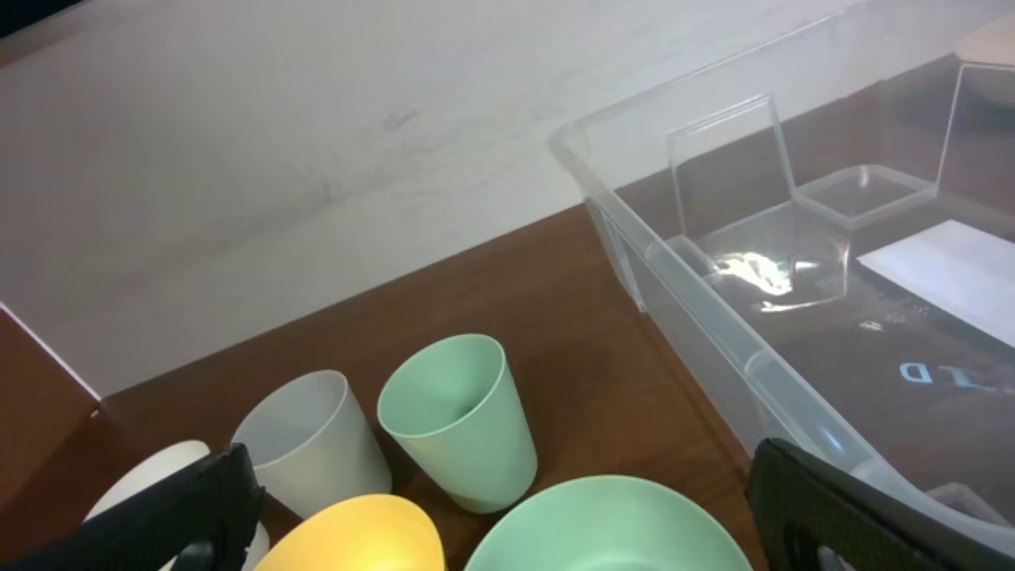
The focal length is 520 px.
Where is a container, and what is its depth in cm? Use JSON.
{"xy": [795, 180], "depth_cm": 44.8}
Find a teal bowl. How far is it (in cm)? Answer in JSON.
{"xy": [608, 522], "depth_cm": 24.2}
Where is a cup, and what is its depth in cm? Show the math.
Position in the image: (449, 405)
Opposite edges: (428, 346), (483, 510)
Apparent span = sqrt((483 - 428)^2 + (510 - 346)^2) = 173 px
Physical span ≈ 9.9 cm
Distance = focal length * physical span / apparent span = 520 * 9.9 / 173 = 29.8 cm
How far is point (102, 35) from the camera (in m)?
0.496
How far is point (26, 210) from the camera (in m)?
0.559
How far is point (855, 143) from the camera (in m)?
0.445
